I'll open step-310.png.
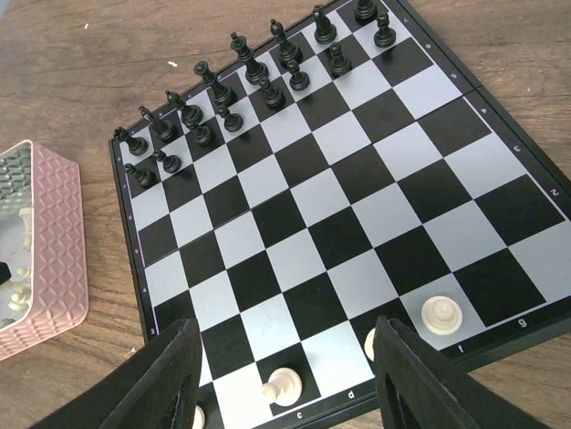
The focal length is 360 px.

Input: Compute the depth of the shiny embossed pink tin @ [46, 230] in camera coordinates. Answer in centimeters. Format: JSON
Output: {"value_cm": 28.6}
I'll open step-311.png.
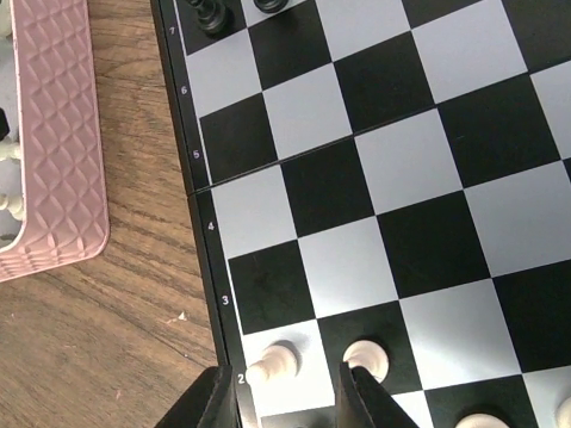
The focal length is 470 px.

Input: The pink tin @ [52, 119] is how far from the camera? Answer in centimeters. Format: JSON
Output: {"value_cm": 21.7}
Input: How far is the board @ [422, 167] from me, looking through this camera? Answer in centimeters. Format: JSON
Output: {"value_cm": 16.9}
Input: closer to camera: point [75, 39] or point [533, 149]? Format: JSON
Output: {"value": "point [533, 149]"}
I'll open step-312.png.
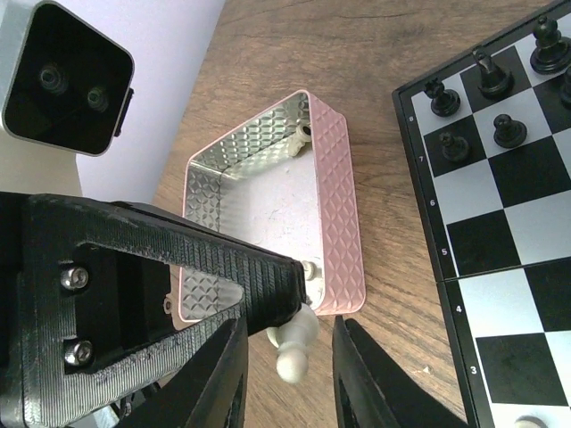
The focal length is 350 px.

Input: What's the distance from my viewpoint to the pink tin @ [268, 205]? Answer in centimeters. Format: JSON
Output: {"value_cm": 34.4}
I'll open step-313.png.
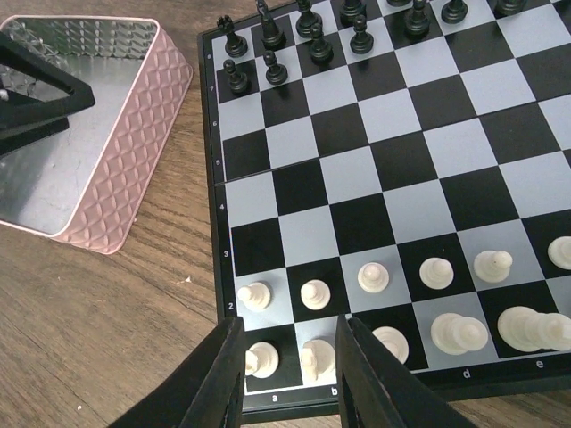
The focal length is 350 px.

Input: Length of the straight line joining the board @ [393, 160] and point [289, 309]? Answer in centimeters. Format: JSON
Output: {"value_cm": 10.4}
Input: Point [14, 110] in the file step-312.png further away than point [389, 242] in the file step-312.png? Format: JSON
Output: {"value": false}
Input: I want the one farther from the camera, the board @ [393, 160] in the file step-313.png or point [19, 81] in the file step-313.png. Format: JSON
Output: {"value": "point [19, 81] in the file step-313.png"}
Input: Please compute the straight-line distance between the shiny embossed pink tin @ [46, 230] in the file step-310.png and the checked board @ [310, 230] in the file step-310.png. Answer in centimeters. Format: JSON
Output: {"value_cm": 21.9}
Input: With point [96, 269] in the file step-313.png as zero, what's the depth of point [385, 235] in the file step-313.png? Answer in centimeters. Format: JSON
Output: {"value_cm": -6.3}
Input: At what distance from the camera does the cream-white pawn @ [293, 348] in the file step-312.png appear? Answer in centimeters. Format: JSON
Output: {"value_cm": 9.0}
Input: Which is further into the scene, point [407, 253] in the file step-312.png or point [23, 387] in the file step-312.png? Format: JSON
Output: {"value": "point [407, 253] in the file step-312.png"}
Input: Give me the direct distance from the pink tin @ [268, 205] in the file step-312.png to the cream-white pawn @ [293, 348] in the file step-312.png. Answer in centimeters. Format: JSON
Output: {"value_cm": 25.9}
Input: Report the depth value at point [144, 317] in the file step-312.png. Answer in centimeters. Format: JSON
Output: {"value_cm": 12.4}
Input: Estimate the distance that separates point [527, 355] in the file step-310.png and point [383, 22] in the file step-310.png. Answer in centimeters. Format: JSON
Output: {"value_cm": 22.3}
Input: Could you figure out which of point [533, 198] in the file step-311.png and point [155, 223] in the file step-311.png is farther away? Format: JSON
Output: {"value": "point [155, 223] in the file step-311.png"}
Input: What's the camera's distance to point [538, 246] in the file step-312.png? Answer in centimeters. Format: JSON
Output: {"value_cm": 17.5}
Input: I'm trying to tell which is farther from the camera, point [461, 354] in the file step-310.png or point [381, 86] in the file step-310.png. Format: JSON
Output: {"value": "point [381, 86] in the file step-310.png"}
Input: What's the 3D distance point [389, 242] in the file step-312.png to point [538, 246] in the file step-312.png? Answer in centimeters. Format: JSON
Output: {"value_cm": 9.2}
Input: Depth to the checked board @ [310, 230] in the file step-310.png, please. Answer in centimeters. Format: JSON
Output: {"value_cm": 23.3}
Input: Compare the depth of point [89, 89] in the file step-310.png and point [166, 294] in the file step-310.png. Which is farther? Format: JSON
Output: {"value": "point [89, 89] in the file step-310.png"}
